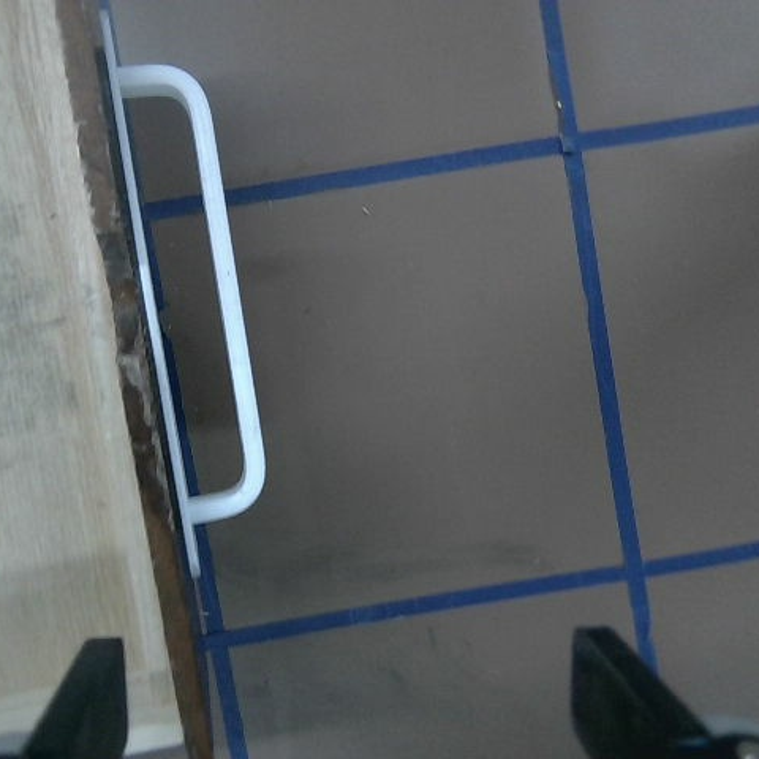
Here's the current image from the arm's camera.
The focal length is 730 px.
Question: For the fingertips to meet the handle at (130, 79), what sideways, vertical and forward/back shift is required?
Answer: left: 0.069 metres, up: 0.153 metres, forward: 0.115 metres

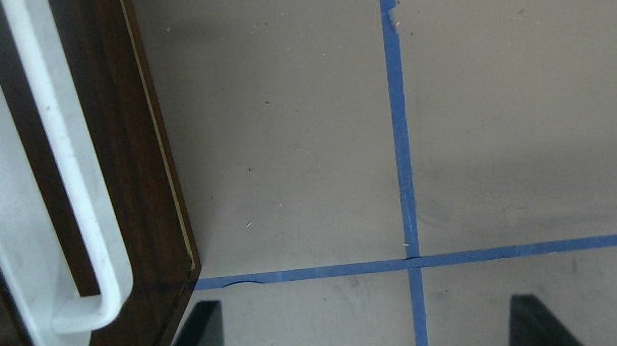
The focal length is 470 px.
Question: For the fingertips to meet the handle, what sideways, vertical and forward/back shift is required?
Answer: left: 0.100 metres, up: 0.099 metres, back: 0.014 metres

